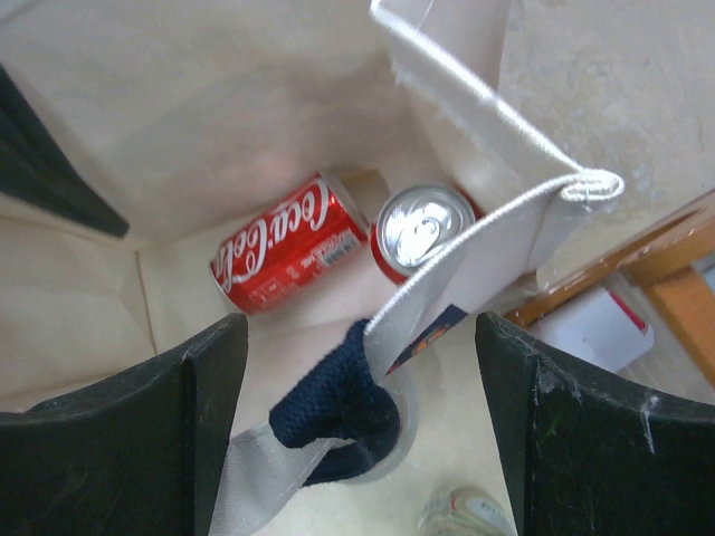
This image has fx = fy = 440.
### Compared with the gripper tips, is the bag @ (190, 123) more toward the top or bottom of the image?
The bag @ (190, 123) is closer to the top edge than the gripper tips.

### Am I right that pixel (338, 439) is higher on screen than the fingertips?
No.

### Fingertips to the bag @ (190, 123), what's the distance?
Around 7.0 in to the bag @ (190, 123).

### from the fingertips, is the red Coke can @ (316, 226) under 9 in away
Yes

